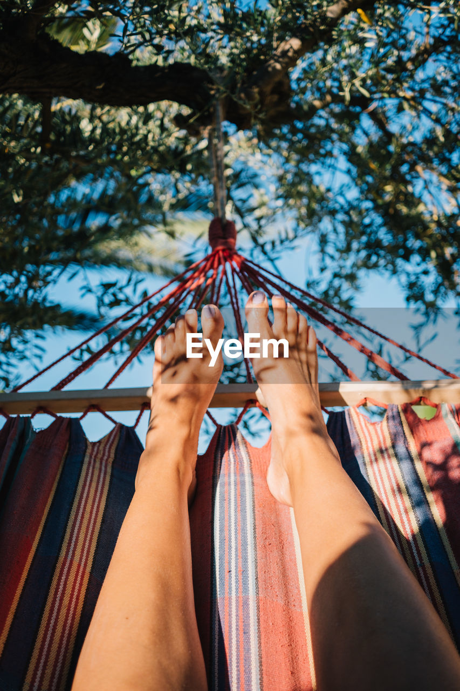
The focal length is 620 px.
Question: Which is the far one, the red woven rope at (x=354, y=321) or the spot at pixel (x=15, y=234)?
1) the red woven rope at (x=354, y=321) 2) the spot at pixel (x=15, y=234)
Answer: 2) the spot at pixel (x=15, y=234)

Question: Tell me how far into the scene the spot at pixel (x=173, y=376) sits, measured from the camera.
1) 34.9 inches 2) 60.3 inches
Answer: 1) 34.9 inches

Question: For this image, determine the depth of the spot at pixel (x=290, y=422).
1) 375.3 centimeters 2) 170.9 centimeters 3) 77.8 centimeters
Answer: 3) 77.8 centimeters

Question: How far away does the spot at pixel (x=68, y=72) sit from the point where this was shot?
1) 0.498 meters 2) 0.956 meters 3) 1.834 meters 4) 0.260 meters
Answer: 2) 0.956 meters

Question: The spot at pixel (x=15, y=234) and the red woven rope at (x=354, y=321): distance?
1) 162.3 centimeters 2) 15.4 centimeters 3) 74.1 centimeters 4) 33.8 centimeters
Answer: 3) 74.1 centimeters

